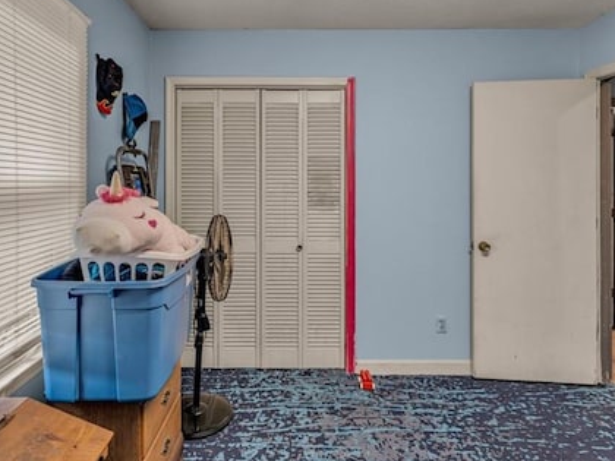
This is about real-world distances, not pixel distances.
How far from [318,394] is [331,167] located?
1.57 meters

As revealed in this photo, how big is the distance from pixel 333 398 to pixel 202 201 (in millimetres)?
1636

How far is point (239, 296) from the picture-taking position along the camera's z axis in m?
3.18

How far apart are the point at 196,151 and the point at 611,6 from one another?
295 centimetres

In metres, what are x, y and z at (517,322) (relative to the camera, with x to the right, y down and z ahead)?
(1.47, 0.64, 3.17)

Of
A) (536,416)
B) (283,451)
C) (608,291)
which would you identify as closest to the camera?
(283,451)

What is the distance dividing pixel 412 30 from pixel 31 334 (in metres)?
3.04

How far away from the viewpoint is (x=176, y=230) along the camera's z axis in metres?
1.78

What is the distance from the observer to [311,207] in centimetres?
317

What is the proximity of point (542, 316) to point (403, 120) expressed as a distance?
1.70 metres

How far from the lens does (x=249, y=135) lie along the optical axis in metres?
3.08

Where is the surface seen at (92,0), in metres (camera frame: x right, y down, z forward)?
(-1.09, -1.17, 1.98)

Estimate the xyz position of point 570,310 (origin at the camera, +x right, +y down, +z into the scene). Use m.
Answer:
(1.82, 0.55, 3.15)

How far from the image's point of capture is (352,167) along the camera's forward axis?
3.13 m

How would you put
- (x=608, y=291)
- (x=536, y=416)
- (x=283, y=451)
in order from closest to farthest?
(x=283, y=451)
(x=536, y=416)
(x=608, y=291)

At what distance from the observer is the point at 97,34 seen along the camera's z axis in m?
2.04

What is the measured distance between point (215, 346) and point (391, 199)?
1714 mm

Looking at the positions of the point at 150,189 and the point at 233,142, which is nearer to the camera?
the point at 150,189

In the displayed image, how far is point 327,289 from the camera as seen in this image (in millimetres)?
3224

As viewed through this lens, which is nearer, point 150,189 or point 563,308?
point 150,189

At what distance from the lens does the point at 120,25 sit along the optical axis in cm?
236

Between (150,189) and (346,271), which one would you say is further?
(346,271)

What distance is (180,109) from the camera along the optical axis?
3041 millimetres
